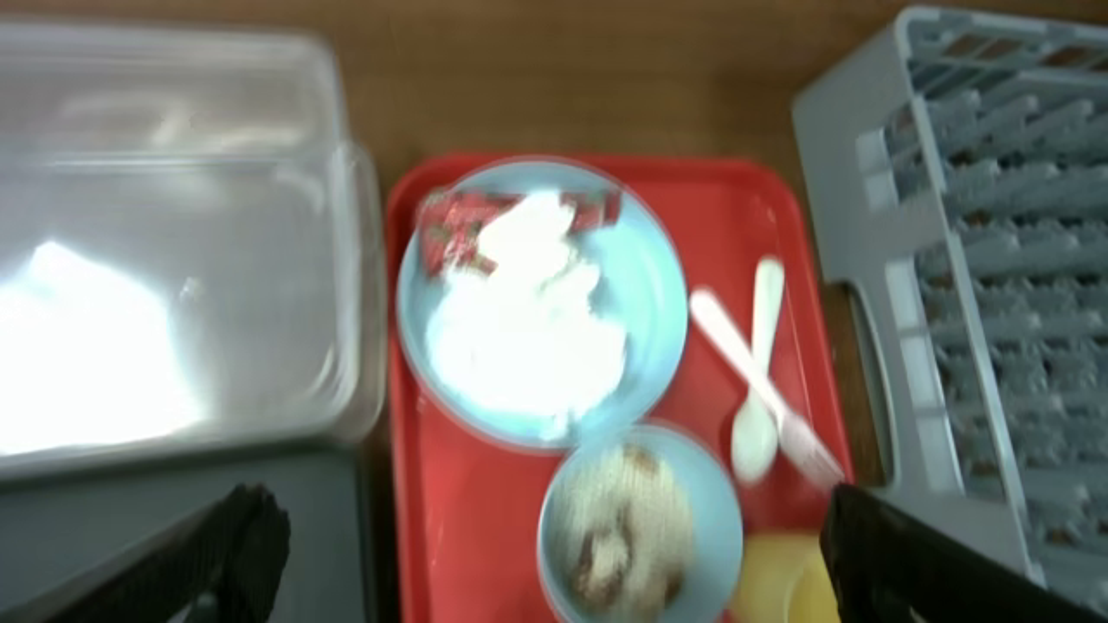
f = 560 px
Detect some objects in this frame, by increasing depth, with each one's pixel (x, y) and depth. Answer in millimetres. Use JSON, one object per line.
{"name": "dark gray bin", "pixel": [51, 532], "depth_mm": 283}
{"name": "yellow cup", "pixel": [783, 578], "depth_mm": 291}
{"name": "light blue bowl", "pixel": [710, 582], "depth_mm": 322}
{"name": "clear plastic container", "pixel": [191, 236], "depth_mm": 329}
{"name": "red tray", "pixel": [468, 507], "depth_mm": 332}
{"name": "red snack wrapper", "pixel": [449, 227], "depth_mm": 341}
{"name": "white plastic spoon", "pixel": [753, 435], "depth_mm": 376}
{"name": "light blue bowl", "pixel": [643, 286], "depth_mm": 388}
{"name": "gray dish rack", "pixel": [956, 161], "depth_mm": 476}

